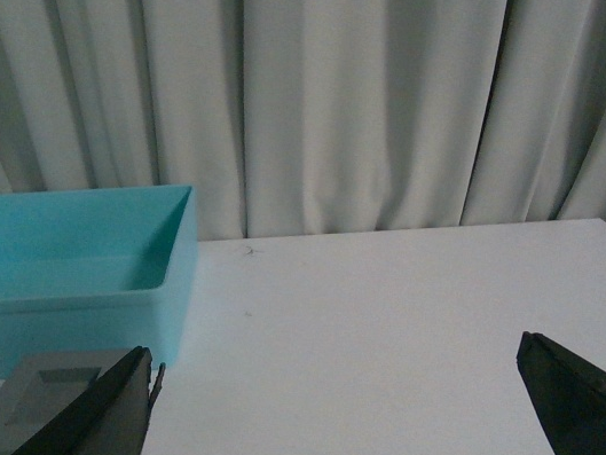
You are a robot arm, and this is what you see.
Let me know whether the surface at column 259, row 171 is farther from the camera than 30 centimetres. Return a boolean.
true
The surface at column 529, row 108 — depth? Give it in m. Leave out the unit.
0.605
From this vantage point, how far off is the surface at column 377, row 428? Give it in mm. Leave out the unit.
392
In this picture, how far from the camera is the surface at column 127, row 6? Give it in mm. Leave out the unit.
501
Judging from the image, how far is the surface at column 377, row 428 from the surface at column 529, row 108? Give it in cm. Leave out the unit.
45.1
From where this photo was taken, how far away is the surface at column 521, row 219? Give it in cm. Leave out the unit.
71.9
